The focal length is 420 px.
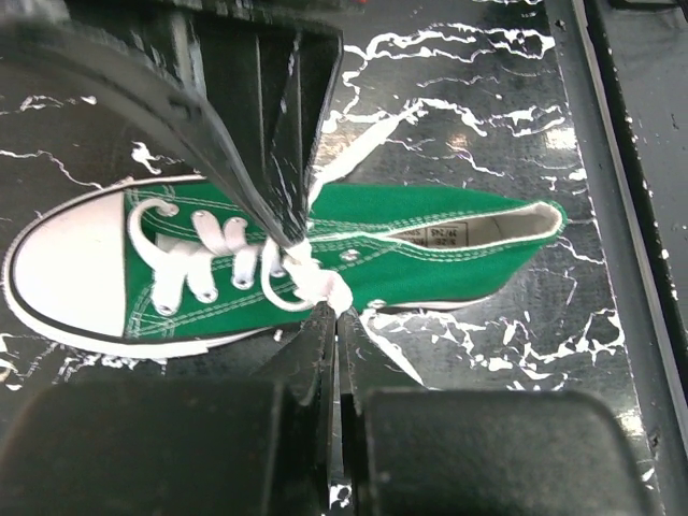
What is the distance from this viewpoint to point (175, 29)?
0.291 feet

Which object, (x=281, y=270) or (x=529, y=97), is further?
(x=529, y=97)

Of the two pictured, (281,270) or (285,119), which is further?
(281,270)

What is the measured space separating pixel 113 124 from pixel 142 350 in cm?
14.0

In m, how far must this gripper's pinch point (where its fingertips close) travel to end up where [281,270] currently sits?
0.047

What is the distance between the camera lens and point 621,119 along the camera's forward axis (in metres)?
0.302

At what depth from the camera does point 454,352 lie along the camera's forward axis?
0.812 ft

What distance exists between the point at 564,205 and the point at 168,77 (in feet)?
0.869

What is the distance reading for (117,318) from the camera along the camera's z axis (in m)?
0.188

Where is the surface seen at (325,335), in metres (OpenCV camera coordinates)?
(-0.005, 0.019, 0.109)

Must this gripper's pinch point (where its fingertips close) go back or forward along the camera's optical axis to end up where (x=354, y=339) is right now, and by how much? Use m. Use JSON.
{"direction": "back", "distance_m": 0.043}

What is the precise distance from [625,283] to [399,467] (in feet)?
1.003

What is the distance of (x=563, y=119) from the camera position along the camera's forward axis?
0.962 ft

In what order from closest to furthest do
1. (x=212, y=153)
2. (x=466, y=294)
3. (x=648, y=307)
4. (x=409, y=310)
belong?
1. (x=212, y=153)
2. (x=466, y=294)
3. (x=409, y=310)
4. (x=648, y=307)

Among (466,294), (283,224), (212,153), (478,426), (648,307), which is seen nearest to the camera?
(478,426)

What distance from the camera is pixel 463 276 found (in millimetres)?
203

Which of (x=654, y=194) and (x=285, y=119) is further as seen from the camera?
(x=654, y=194)

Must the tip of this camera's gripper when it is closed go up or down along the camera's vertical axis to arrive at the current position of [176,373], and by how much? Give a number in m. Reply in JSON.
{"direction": "down", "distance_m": 0.040}

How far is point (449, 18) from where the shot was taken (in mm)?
298

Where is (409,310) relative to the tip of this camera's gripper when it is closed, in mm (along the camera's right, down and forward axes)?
(39, 9, 99)

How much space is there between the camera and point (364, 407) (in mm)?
41

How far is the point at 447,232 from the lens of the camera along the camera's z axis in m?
0.206

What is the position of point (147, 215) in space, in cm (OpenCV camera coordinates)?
(-9.2, -2.2, 19.5)

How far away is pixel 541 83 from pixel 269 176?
249mm

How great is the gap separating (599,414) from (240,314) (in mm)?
179

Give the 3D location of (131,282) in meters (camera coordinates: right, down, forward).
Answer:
(-0.097, 0.009, 0.188)
